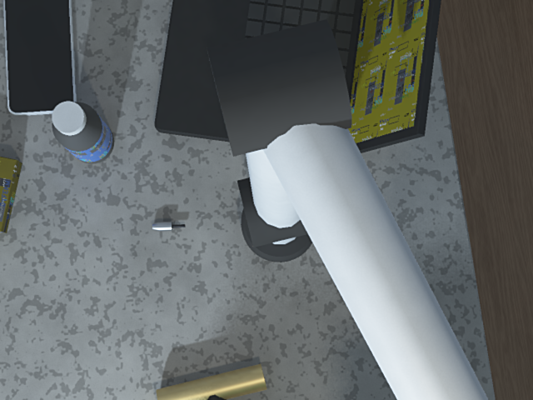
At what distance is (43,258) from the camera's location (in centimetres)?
115.7

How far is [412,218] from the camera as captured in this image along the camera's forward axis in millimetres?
1161

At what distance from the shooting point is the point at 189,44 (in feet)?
3.840

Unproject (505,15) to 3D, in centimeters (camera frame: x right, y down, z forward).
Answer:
(42.7, -33.0, 197.0)

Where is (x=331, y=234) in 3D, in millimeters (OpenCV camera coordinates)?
(35, 19, 592)

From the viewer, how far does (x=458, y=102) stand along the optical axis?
76.85 inches

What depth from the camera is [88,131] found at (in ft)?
3.460

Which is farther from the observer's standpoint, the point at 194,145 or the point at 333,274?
the point at 194,145

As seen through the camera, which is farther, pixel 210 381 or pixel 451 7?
pixel 451 7

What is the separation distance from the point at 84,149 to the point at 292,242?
230 mm

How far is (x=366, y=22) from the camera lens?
1.147 metres

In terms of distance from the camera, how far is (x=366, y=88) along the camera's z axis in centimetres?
111.8

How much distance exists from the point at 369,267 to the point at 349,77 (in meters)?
0.598

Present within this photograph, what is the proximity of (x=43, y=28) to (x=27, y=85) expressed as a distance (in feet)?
0.208

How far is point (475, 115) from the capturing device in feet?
6.396

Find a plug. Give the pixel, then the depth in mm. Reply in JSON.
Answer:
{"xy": [166, 226], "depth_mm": 1151}

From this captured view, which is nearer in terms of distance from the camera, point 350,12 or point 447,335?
point 447,335

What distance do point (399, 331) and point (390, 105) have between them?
1.573ft
